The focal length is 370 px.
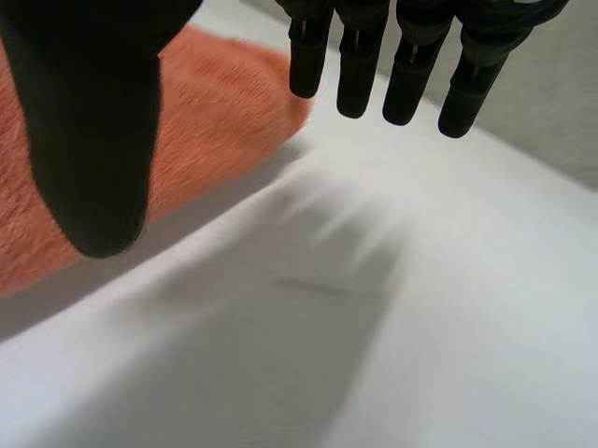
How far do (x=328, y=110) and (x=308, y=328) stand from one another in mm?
268

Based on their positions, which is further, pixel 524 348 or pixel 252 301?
pixel 524 348

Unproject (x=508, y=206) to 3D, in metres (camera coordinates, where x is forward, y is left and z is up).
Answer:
(0.350, -0.204, 0.014)

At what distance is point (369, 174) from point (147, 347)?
21.7 centimetres

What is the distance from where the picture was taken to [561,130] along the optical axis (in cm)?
51.7

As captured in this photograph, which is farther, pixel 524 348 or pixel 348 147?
pixel 348 147

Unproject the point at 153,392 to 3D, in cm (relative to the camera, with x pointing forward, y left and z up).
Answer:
(12.2, 4.7, -5.7)

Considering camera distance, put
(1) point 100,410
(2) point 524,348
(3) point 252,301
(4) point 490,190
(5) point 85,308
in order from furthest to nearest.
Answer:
(4) point 490,190 > (2) point 524,348 > (3) point 252,301 > (5) point 85,308 > (1) point 100,410

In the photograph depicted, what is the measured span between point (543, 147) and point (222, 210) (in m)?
0.53

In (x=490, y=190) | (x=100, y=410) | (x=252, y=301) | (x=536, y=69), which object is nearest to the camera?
(x=100, y=410)

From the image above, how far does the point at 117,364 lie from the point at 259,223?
4.01 inches

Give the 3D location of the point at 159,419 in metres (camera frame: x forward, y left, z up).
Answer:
(0.116, 0.043, -0.063)

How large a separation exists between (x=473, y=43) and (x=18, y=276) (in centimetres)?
16.8

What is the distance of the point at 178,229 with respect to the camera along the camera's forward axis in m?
0.18

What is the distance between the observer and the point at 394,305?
191mm

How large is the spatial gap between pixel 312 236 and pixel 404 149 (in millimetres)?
201

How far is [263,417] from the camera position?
12.7 cm

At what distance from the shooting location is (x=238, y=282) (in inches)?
6.64

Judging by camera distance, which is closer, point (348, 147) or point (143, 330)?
point (143, 330)

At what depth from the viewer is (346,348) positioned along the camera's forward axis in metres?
0.16

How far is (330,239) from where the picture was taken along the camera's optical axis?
0.21 metres

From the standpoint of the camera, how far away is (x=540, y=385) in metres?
0.18

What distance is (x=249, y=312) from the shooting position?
158 millimetres
